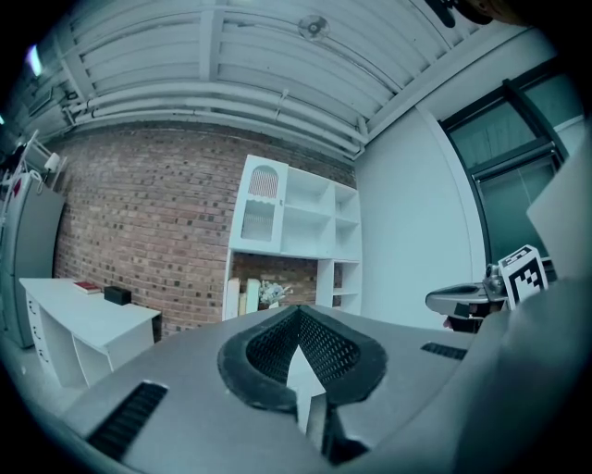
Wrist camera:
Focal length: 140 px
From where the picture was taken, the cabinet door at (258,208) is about 837 mm away.
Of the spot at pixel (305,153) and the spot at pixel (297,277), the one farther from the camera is the spot at pixel (305,153).
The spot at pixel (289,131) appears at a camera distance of 1258 mm.
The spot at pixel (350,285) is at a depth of 1112 mm.
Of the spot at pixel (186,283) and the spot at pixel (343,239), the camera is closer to the spot at pixel (186,283).
